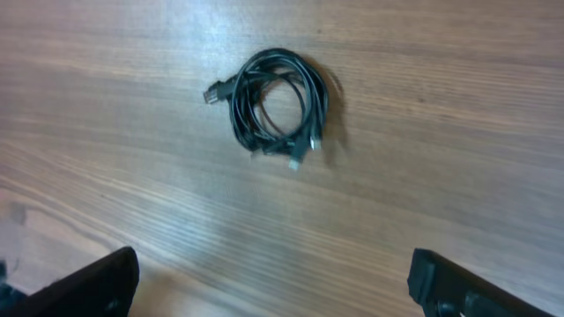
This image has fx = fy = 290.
How far does the camera sit from pixel (453, 281)? (in mm)
75
Depth reading at pixel (384, 212)? (in mm)
270
If I drew a straight line from pixel (496, 14) to pixel (453, 281), how long would it be? (in mm)
231
What's the distance from my viewpoint to pixel (496, 14)? (in mm)
214
What's the distance from my viewpoint to pixel (475, 223)? (in mm)
244
What distance separates pixel (546, 257) from pixel (146, 263)? (in mm)
440
